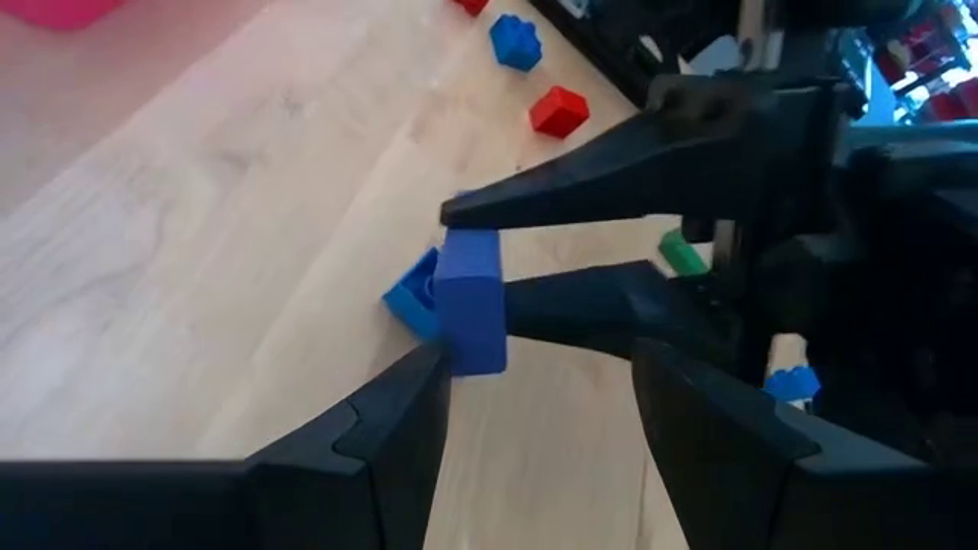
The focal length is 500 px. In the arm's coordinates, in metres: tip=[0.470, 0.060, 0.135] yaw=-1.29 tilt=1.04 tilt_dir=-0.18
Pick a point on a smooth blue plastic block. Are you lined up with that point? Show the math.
Smooth blue plastic block: pixel (472, 300)
Going straight down, the gripper lands at: (320, 459)
Gap right in the image ≈ -0.019 m, ignoring height (the point only appears right of the landing spot because of the viewpoint)
Gap up in the image ≈ 0.011 m
Image right, in the arm's axes = (cos(yaw), sin(yaw)) = (cos(-1.29), sin(-1.29)) = (0.277, -0.961)
Image up, in the arm's axes = (-sin(yaw), cos(yaw)) = (0.961, 0.277)
Move = gap right · image right + gap up · image up = -0.019 · (0.277, -0.961) + 0.011 · (0.961, 0.277) = (0.005, 0.021) m
Target = tip + move = (0.470, 0.060) + (0.005, 0.021) = (0.475, 0.081) m
Distance to move = √(0.005² + 0.021²) = 0.022 m
Lined up (within 0.02 m)? 0.022 ≥ 0.02, so no
